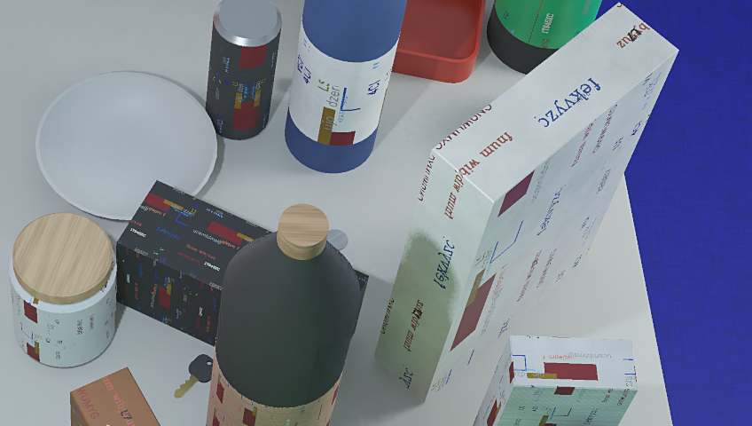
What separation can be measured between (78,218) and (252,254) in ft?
0.739

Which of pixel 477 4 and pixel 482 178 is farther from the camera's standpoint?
pixel 477 4

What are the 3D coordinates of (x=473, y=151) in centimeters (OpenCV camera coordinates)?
(6.2, -4.0, 111.9)

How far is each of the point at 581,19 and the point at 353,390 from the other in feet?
1.241

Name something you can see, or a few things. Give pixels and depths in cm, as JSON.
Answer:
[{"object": "bowl", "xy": [124, 142], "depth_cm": 142.4}, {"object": "box", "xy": [519, 198], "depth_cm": 113.8}]

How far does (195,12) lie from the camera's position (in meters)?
1.512

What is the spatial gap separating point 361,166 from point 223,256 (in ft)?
0.678

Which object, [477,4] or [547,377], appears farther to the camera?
[477,4]

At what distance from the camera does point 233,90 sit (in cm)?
138.3

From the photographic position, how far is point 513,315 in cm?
136.0

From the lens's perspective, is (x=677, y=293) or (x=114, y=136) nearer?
(x=114, y=136)

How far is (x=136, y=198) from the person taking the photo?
1.396m

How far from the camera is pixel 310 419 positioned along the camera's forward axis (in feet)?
3.852

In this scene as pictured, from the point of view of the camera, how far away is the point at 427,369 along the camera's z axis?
129.7cm

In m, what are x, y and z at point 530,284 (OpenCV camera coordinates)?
(0.118, 0.055, 1.333)

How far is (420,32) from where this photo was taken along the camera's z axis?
1.530 m

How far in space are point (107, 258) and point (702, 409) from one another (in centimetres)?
110.5

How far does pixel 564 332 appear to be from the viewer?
1387 mm
